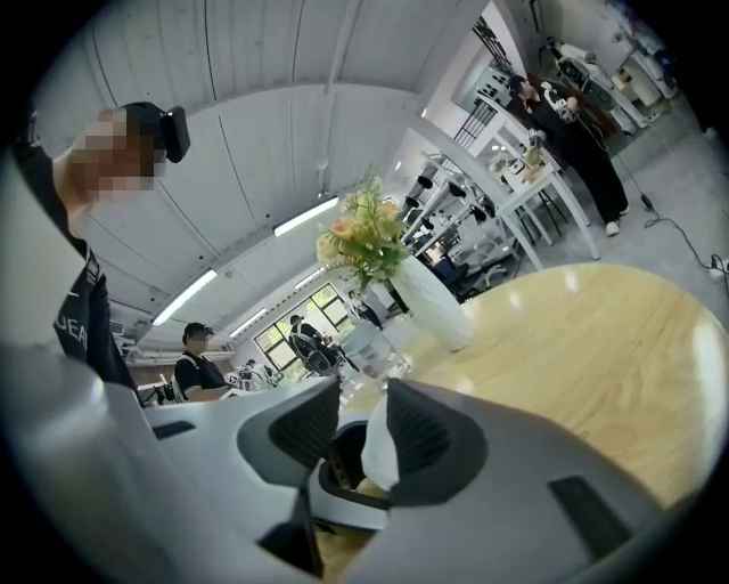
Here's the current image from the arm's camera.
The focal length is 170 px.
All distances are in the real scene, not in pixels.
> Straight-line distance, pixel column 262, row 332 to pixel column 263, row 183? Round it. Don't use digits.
Three hundred sixty-eight centimetres
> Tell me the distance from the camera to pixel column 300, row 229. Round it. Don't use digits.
Three hundred nineteen centimetres
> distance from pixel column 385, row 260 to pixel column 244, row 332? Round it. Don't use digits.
Five hundred twelve centimetres
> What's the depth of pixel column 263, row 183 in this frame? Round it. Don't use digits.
One hundred seventy-eight centimetres
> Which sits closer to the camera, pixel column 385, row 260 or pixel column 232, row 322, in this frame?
Pixel column 385, row 260
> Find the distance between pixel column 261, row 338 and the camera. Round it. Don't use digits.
Four hundred five centimetres
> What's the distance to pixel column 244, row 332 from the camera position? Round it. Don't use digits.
Three hundred ninety-six centimetres
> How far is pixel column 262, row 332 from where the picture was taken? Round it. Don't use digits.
Four hundred nine centimetres
